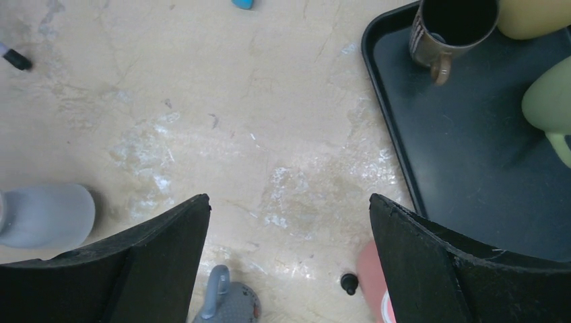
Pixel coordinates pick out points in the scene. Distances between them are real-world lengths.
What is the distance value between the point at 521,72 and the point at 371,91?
16.9cm

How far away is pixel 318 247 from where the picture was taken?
35.8cm

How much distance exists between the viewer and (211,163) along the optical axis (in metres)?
0.379

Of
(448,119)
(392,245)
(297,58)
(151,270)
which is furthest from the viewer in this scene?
(297,58)

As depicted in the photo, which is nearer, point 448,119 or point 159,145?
point 448,119

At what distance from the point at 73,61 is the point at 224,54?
0.225 metres

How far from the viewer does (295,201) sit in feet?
1.191

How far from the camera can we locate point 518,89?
1.084ft

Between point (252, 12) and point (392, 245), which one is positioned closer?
point (392, 245)

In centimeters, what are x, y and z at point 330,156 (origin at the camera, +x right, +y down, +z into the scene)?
(4.8, -1.1, 35.9)

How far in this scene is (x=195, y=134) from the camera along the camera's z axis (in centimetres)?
38.3

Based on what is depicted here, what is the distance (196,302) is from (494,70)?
0.459 metres

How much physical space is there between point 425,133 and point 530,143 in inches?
4.53

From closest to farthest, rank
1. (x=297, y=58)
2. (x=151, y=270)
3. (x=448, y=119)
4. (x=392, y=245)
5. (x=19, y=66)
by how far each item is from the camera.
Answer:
(x=151, y=270), (x=392, y=245), (x=448, y=119), (x=297, y=58), (x=19, y=66)

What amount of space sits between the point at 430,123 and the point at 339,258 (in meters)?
0.195

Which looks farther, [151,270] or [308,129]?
[308,129]

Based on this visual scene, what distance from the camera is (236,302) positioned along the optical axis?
0.332 metres

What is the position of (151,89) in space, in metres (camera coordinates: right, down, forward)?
(-0.188, -0.103, 0.393)

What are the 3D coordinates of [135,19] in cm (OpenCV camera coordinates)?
(-21.5, -20.2, 39.9)

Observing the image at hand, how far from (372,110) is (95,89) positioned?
0.377 m

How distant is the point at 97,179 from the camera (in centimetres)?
40.1

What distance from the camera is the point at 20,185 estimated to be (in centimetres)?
41.8

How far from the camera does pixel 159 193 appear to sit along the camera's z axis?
0.388m
